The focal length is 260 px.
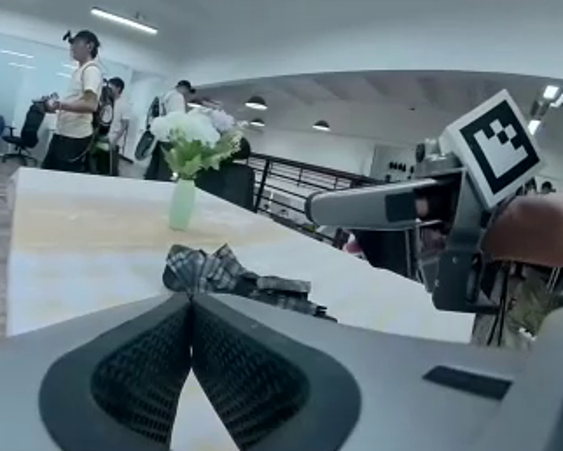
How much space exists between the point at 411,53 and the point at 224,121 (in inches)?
133.60

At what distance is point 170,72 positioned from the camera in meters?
5.729

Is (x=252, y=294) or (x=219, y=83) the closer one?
(x=252, y=294)

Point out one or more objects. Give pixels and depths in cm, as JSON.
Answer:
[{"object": "umbrella", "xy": [231, 277], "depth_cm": 36.7}]

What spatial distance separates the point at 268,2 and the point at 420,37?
9.169ft

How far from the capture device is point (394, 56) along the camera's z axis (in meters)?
3.004

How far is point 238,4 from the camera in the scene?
4.171 m

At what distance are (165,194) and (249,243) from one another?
45.8 centimetres

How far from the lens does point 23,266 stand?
0.281m

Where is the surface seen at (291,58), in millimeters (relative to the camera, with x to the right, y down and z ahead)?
(305, -2674, 3889)

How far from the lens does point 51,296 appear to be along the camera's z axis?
270mm

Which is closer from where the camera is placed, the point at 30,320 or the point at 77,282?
the point at 30,320

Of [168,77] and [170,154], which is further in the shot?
[168,77]

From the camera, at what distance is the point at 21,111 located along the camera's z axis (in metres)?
3.424

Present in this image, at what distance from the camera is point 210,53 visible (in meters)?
5.002

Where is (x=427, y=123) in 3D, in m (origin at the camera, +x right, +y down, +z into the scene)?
(3.216, -1.989, 5.435)

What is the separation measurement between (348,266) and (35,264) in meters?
0.770

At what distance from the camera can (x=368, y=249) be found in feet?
0.832
